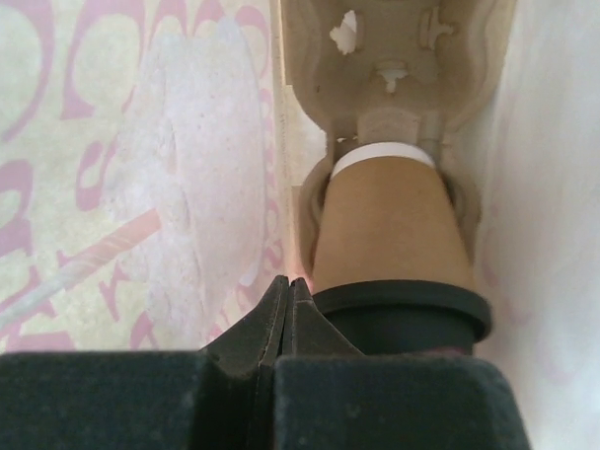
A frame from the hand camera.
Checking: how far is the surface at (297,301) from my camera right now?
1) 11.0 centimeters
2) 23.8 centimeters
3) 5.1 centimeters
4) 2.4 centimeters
1)
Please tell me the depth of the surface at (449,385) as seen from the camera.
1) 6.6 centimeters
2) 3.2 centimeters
2)
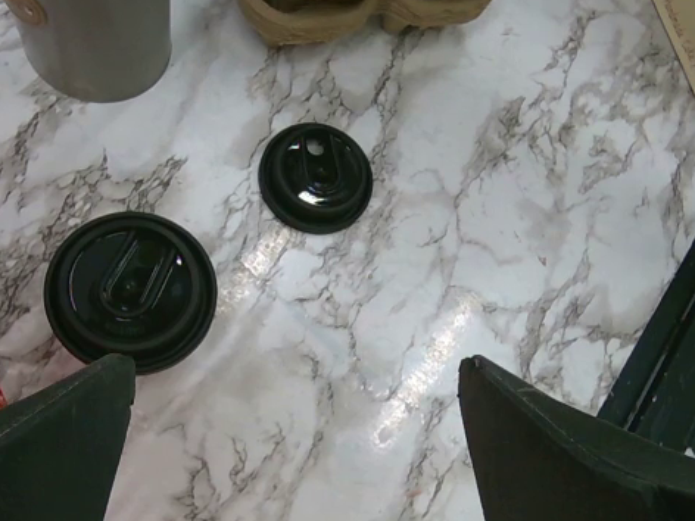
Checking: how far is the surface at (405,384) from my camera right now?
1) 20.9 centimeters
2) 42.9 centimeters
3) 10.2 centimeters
2)
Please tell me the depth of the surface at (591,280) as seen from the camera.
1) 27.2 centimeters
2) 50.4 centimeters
2)
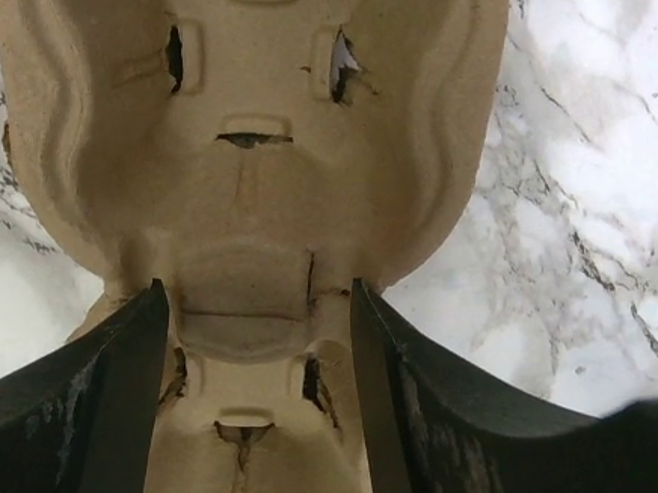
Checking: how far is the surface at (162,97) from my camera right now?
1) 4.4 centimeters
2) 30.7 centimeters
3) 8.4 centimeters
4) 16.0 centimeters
4)
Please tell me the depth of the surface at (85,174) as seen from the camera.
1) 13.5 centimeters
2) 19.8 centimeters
1)
